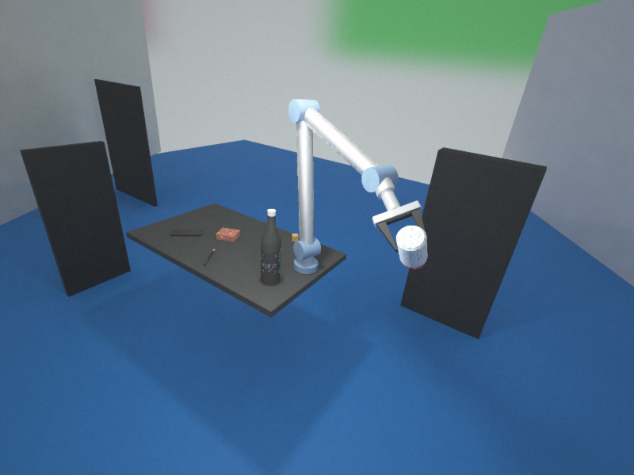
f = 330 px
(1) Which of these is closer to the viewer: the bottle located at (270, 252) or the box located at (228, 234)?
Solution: the bottle
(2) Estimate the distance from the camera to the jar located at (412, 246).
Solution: 0.85 m
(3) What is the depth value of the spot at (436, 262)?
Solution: 2.26 m
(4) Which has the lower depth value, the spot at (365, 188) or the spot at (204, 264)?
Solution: the spot at (365, 188)
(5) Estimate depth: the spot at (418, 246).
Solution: 0.85 m
